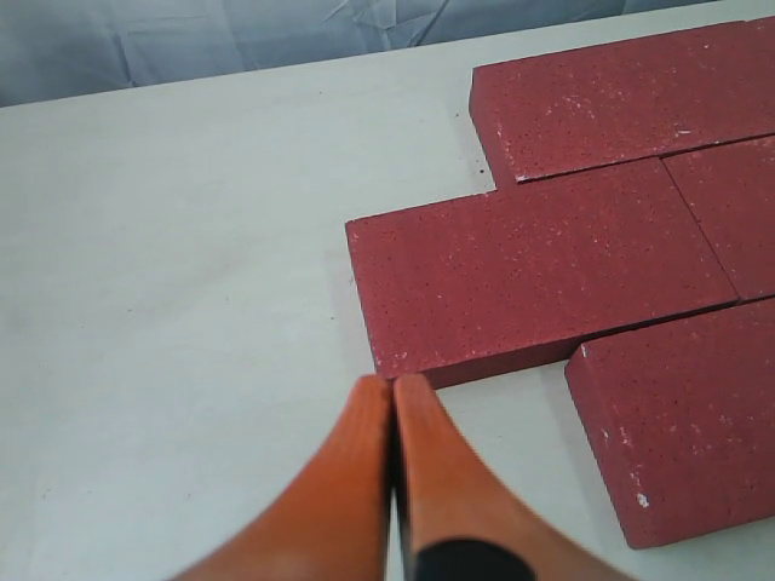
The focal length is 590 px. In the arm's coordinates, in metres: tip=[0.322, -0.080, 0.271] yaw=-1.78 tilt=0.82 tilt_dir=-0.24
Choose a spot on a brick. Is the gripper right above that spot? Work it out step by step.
Brick: at (482, 285)
Where the gripper would land: (374, 515)
Error right in the picture ≈ 0.069 m
Error up in the picture ≈ 0.136 m
Picture right, in the arm's axes = (cos(yaw), sin(yaw)) = (cos(-1.78), sin(-1.78)) = (-0.208, -0.978)
Picture up, in the arm's axes = (-sin(yaw), cos(yaw)) = (0.978, -0.208)
Move = error right × picture right + error up × picture up = 0.069 × (-0.208, -0.978) + 0.136 × (0.978, -0.208) = (0.119, -0.096) m
New position = tip + move = (0.322, -0.080) + (0.119, -0.096) = (0.441, -0.176) m
Distance to move = √(0.119² + (-0.096)²) = 0.153 m
Lined up (within 0.02 m)? 0.153 ≥ 0.02, so no
